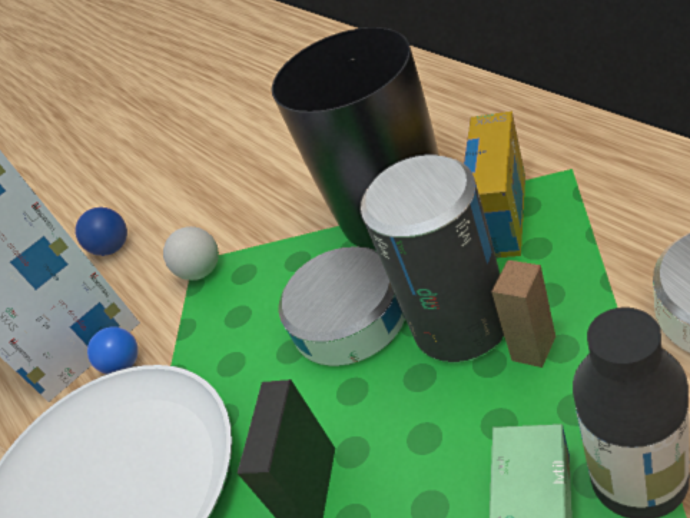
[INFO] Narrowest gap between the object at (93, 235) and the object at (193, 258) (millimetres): 72
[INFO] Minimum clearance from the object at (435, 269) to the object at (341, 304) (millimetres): 7
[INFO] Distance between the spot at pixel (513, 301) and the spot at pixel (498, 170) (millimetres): 116
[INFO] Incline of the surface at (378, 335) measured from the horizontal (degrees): 90
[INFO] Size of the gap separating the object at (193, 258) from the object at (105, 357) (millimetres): 59
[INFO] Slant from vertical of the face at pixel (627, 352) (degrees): 90
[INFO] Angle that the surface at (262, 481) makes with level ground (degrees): 90
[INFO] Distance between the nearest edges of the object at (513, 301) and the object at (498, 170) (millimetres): 67
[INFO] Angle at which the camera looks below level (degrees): 41
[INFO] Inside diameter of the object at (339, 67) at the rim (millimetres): 96
